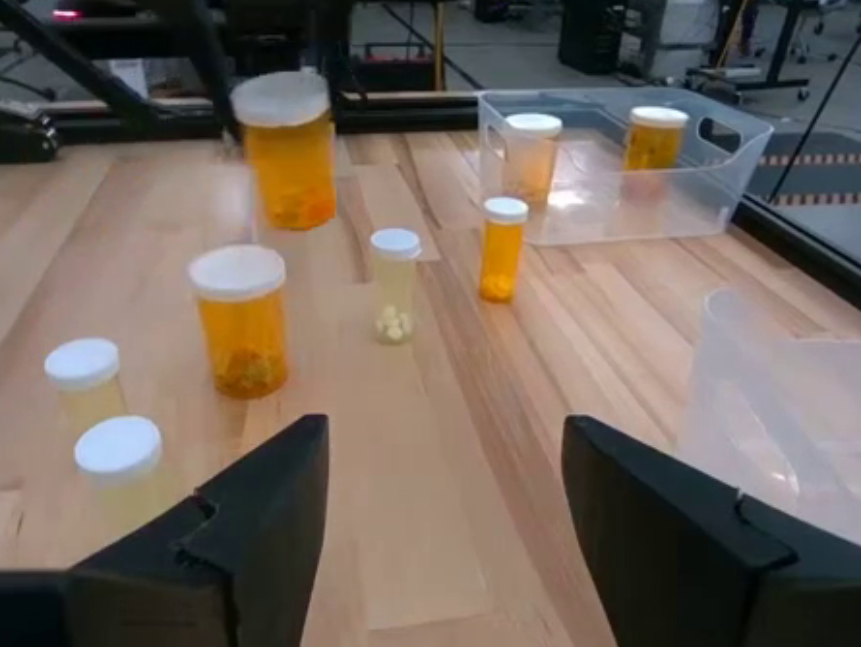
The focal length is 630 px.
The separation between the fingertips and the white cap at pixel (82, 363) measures 19.2 cm.
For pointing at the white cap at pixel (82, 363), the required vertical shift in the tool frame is down.
